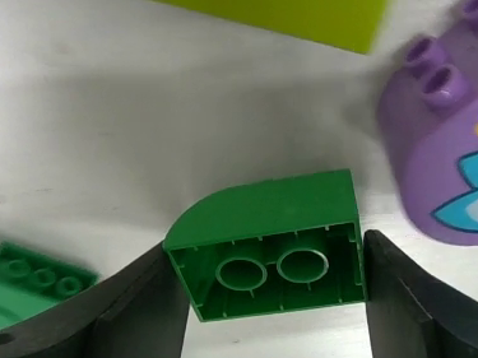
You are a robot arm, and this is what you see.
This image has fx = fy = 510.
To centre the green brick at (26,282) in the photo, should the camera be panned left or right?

left

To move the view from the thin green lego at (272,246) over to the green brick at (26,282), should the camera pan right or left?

left

